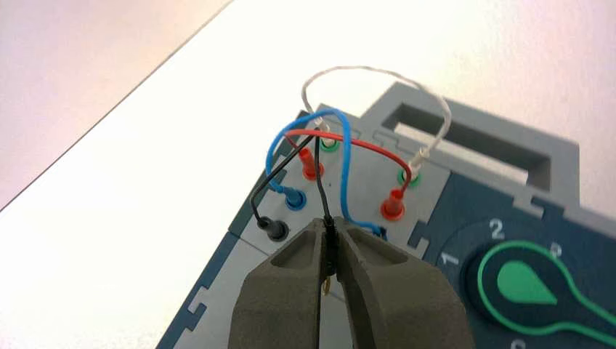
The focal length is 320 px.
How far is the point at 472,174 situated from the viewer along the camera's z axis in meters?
0.190

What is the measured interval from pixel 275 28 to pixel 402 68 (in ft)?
0.523

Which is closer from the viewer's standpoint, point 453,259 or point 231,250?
point 453,259

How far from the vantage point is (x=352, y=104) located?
1.053ft

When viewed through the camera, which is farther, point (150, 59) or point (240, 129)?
point (150, 59)

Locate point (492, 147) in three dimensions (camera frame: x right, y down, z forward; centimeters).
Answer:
(12.0, -1.9, 20.2)

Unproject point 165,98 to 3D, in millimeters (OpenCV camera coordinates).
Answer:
(-167, -91, 369)

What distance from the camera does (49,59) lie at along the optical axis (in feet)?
0.998

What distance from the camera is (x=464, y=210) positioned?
18.3 cm

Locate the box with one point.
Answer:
(206, 298)

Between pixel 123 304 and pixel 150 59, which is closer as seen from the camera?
pixel 123 304

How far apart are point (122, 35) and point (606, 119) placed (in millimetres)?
477

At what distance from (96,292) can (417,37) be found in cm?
41.5

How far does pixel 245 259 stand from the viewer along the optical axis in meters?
0.197

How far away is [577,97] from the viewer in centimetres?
28.3

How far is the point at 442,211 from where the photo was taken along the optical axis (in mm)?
186

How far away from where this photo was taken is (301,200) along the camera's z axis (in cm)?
20.1

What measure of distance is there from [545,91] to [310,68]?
228 millimetres
